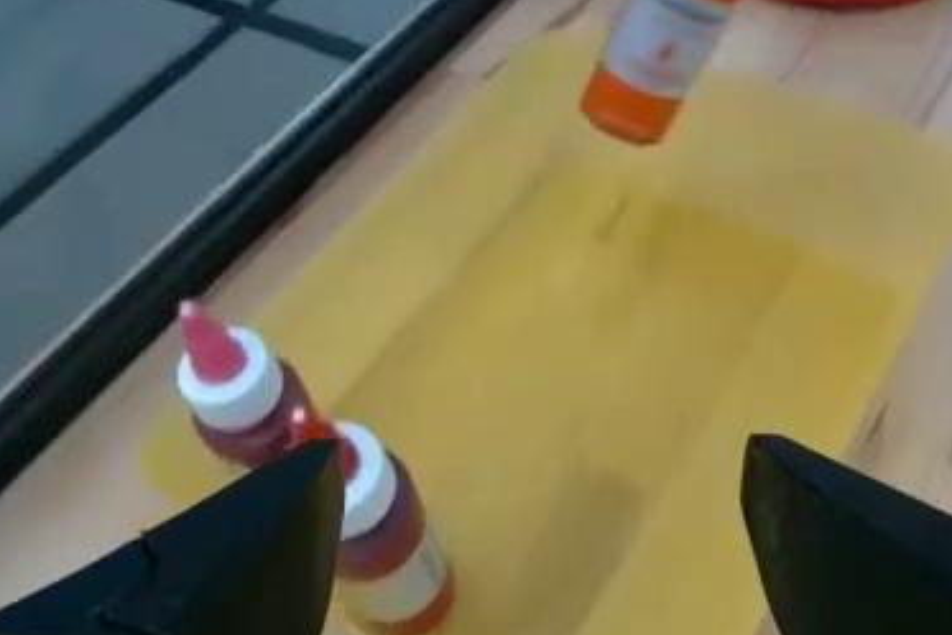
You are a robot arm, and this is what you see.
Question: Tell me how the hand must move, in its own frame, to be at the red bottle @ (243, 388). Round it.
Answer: left by 7 cm, then down by 4 cm, then forward by 11 cm

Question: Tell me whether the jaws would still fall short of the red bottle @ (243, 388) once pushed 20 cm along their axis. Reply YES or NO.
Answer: NO

